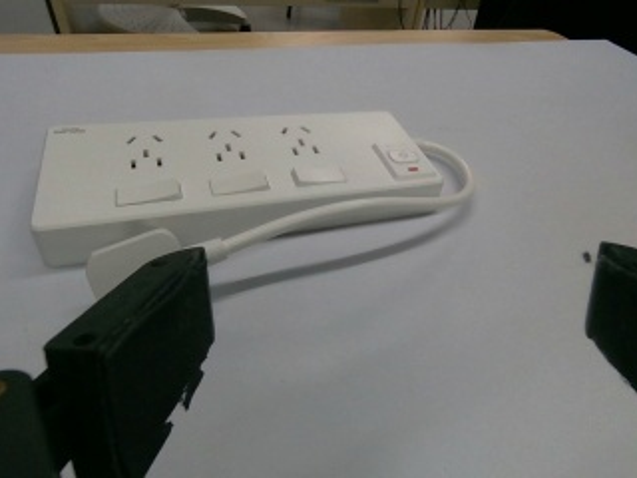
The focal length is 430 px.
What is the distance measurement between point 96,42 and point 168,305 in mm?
456

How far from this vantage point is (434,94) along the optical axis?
0.398 m

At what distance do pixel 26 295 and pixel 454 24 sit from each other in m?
1.887

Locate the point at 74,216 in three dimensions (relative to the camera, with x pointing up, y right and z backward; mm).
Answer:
(10, -110, -205)

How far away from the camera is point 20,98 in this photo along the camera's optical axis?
12.47 inches

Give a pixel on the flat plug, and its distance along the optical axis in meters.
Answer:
(128, 257), 0.178 meters

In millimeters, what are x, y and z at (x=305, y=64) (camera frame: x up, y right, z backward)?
(165, -11, -412)

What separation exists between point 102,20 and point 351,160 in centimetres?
195.3

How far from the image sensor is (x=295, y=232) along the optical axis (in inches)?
9.74

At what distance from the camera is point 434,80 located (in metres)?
0.424

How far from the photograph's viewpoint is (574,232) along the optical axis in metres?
0.272

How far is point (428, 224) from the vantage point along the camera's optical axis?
0.264 meters

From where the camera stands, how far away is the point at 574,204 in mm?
296

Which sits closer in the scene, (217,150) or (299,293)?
(299,293)

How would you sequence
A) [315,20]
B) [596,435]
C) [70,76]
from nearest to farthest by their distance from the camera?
[596,435] < [70,76] < [315,20]

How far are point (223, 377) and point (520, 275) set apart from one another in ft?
0.553

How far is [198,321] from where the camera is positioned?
88 mm

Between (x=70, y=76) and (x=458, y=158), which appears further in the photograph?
(x=70, y=76)
